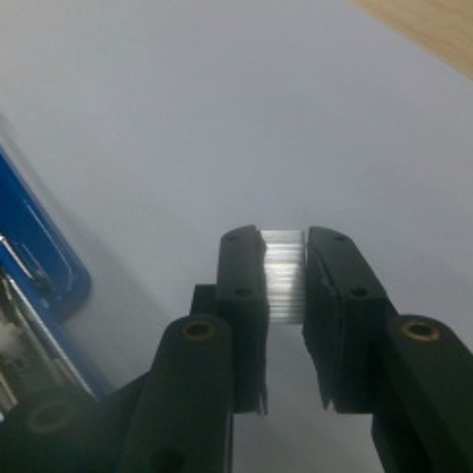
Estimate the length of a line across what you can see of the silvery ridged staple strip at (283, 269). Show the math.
Actual size ~ 2.1 cm
Edge pixels: (283, 231), (283, 322)
Size in pixels = 322 - 231 = 91 px
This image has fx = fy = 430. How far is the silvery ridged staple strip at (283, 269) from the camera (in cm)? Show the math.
Distance = focal length * actual size / size in pixels = 430 * 2.1 / 91 = 9.9 cm
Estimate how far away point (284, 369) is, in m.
0.14
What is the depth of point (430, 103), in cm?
17.9
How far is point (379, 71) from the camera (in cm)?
18.6
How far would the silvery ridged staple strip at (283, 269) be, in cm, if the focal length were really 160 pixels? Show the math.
Distance = focal length * actual size / size in pixels = 160 * 2.1 / 91 = 3.7 cm
